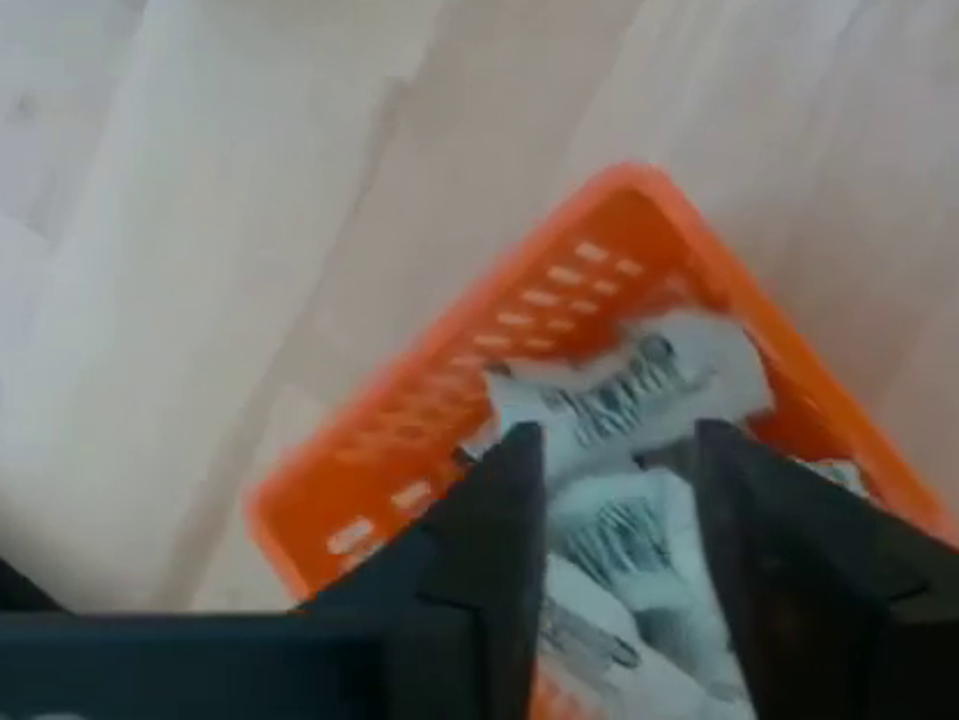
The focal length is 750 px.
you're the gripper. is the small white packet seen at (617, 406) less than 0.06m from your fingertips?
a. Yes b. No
a
